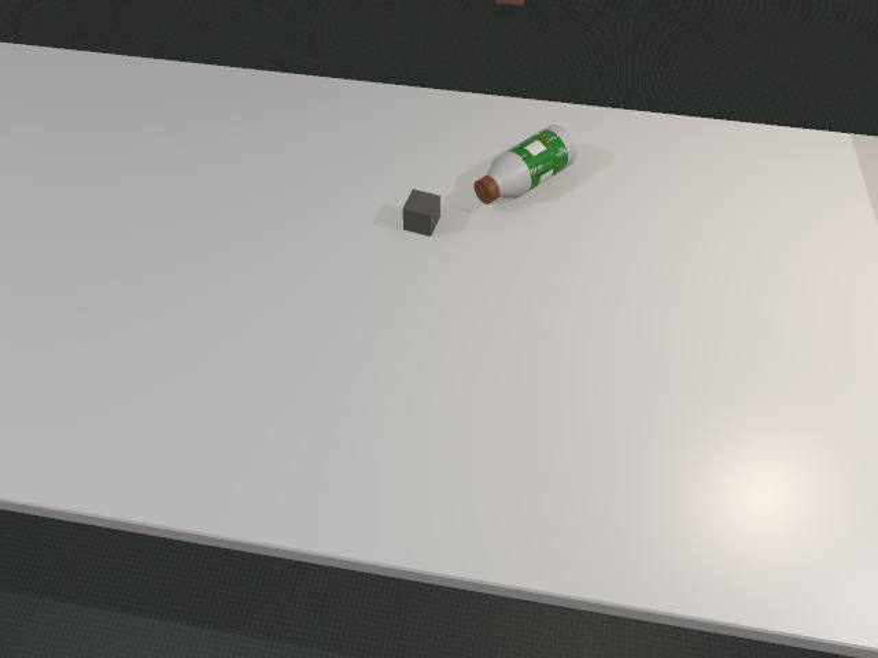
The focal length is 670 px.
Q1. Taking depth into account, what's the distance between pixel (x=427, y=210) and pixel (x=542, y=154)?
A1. 155 millimeters.

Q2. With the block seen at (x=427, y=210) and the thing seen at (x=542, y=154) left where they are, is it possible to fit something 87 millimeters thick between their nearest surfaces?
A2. No.

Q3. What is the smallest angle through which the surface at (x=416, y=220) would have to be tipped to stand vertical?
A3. 1°.

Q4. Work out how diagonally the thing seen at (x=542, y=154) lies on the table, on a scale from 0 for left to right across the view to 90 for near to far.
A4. 41°.

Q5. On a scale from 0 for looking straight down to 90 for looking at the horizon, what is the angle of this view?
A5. 36°.

